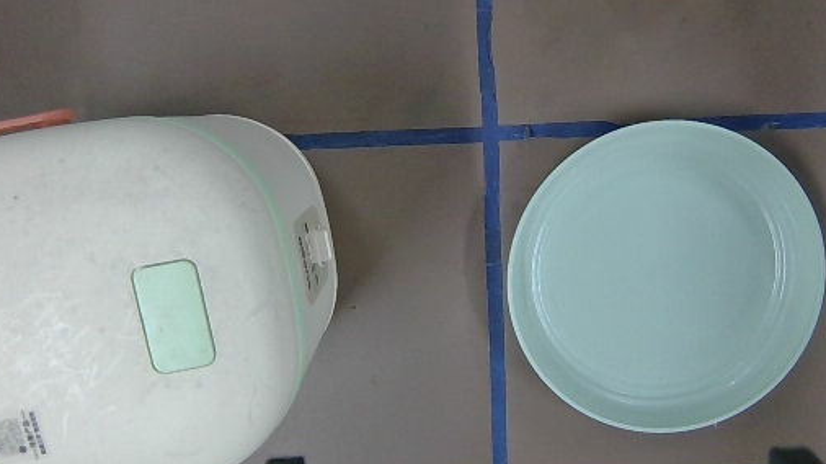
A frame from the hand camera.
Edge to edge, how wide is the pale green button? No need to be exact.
about 3cm
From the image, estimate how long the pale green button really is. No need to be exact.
about 4cm
